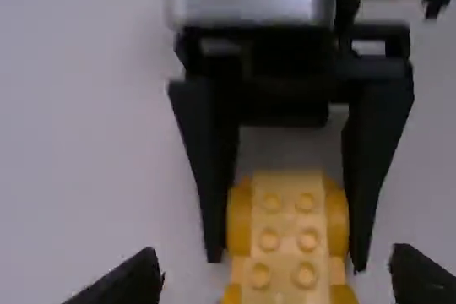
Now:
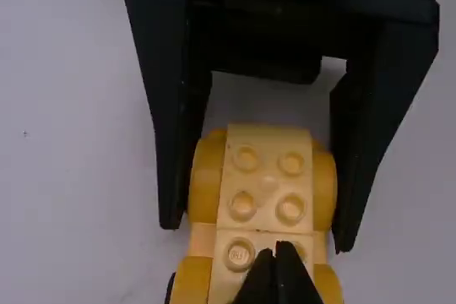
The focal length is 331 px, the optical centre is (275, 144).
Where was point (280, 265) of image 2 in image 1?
on the gripper
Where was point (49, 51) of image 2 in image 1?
[121, 137]
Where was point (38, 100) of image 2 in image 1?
[117, 178]
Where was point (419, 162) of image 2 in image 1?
[434, 193]
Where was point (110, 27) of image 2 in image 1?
[163, 111]
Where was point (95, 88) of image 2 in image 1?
[158, 162]
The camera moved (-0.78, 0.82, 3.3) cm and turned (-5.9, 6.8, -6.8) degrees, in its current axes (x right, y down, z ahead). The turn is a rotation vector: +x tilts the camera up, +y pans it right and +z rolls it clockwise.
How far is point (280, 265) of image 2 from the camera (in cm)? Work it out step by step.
Match in image 1: it moves with the camera, so can't triangulate
Depth ≈ 7.8 cm
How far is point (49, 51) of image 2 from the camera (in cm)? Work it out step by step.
Match in image 1: (121, 137)
Lens distortion: small
Without the rotation = (121, 137) rotated by (5.9, -6.8, 6.8) degrees = (72, 79)
Shift in y = 79 − 51 = 28 px
Pixels from centre = 79 − 144 = -65 px
Depth = (focal length × move down − pixels from centre × move ahead) ÷ shift = (331 × 0.82 − (-65) × 3.3) ÷ 28 = (271.42 − (-214.5)) ÷ 28 = 485.92 ÷ 28 = 17.4 cm
